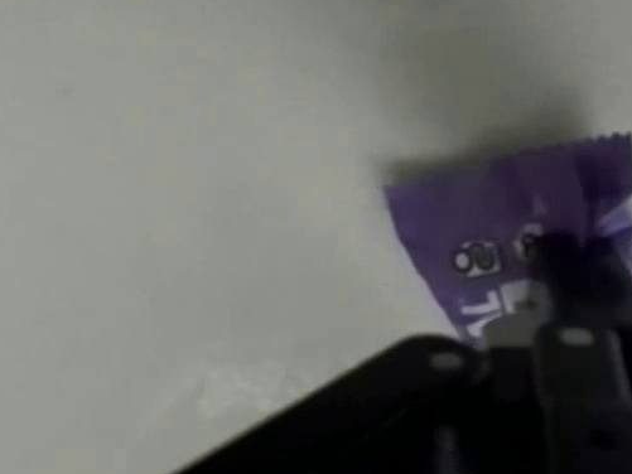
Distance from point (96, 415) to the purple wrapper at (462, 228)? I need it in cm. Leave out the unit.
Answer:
10.4
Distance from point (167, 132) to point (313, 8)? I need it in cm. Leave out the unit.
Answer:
4.0
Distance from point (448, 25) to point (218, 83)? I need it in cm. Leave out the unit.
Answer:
4.6
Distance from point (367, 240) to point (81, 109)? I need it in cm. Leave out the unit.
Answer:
6.3
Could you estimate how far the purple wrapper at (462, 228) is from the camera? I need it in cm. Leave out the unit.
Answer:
17.0
